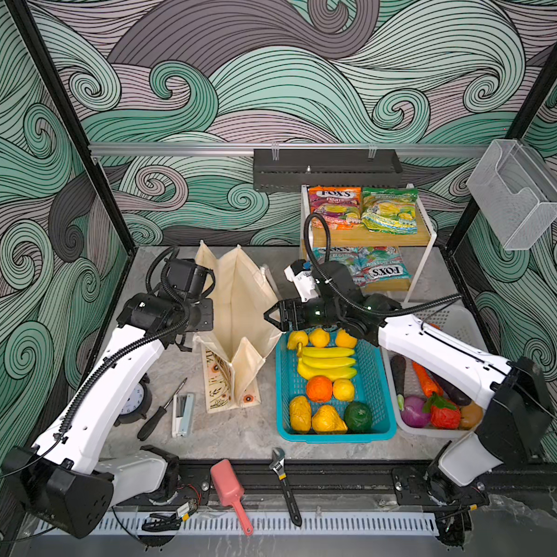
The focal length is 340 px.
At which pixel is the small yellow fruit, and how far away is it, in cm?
(344, 390), 83.9 cm
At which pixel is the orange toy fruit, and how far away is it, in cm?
(319, 388), 83.2 cm
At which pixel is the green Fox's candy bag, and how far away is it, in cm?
(385, 210), 79.3 cm
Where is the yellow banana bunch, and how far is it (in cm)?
(334, 363), 90.5 cm
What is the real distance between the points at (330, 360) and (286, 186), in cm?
54.1
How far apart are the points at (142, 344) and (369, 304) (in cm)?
37.2
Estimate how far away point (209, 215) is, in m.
1.19
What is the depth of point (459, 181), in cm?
107.2
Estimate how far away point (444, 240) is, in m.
1.26
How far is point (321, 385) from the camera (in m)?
0.84
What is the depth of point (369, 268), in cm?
92.5
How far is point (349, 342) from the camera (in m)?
0.93
